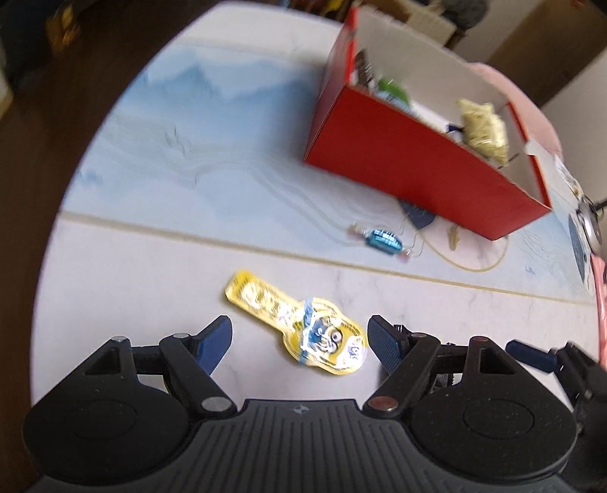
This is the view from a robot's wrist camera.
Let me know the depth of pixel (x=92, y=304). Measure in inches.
Roughly 7.1 inches
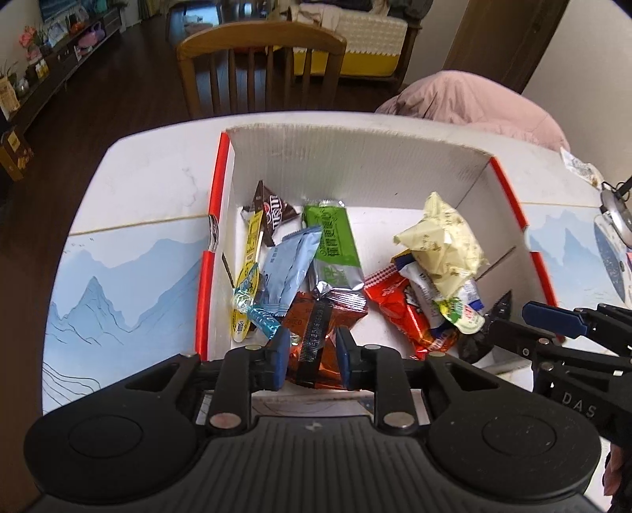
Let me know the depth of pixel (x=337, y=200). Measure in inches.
Roughly 13.0 inches
